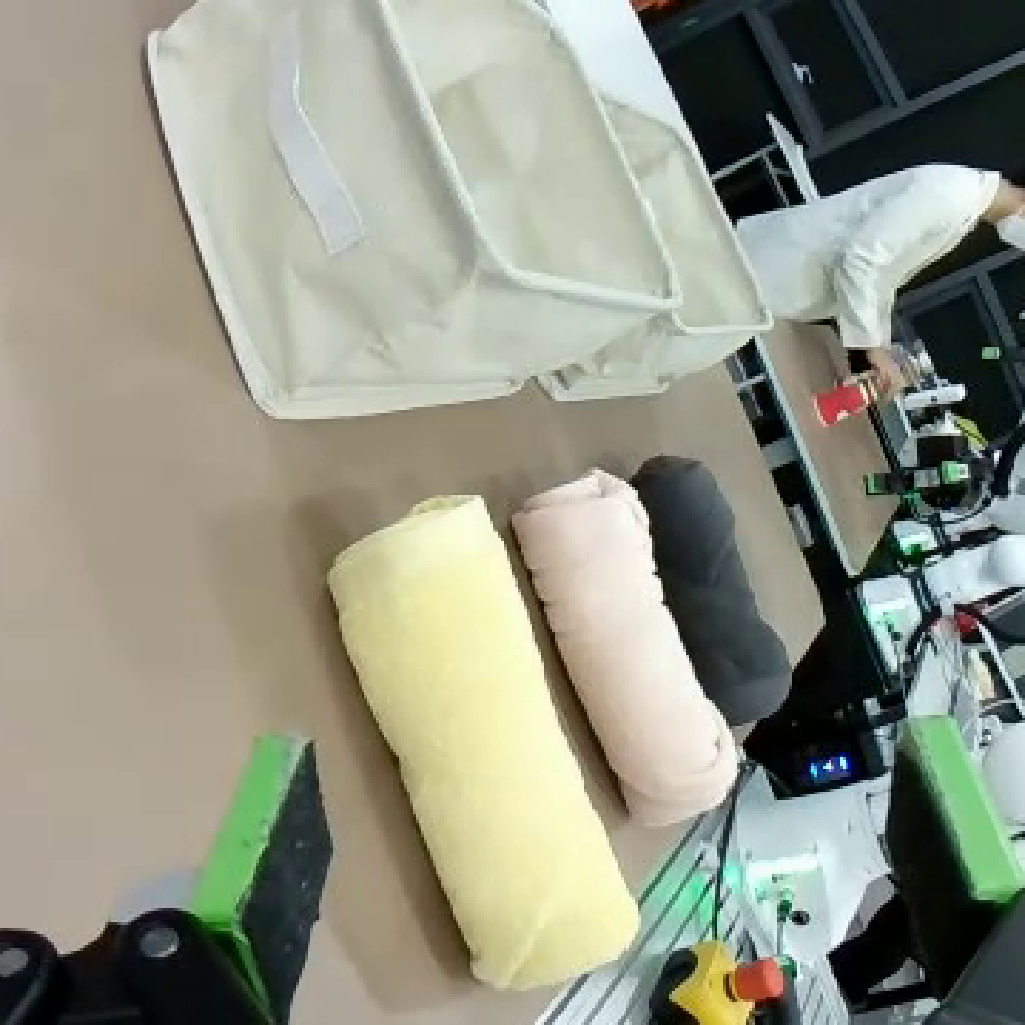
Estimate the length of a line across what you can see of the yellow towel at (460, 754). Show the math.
True span ≈ 7.5 cm
Opposite edges: (400, 776), (560, 718)
Span in pixels = sqrt((560 - 400)^2 + (776 - 718)^2) = 170 px
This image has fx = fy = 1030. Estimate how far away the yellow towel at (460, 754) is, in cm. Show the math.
Distance from the camera = focal length * true span / span in pixels = 1030 * 7.5 / 170 = 45.4 cm
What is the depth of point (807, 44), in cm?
459.3
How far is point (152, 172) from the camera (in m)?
0.44
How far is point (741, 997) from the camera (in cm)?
81.5
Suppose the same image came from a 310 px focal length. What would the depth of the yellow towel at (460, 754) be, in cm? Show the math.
Distance from the camera = focal length * true span / span in pixels = 310 * 7.5 / 170 = 13.7 cm
